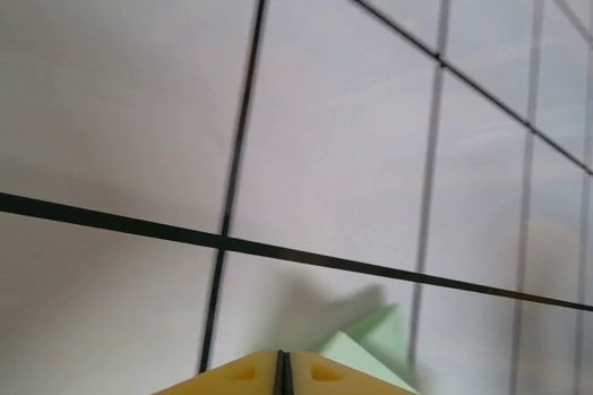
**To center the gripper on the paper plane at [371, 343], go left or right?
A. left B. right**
B.

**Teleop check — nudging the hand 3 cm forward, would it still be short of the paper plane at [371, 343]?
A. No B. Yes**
B.

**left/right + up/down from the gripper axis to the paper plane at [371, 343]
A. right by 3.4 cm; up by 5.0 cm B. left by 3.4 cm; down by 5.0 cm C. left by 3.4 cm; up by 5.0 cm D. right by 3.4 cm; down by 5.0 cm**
D.

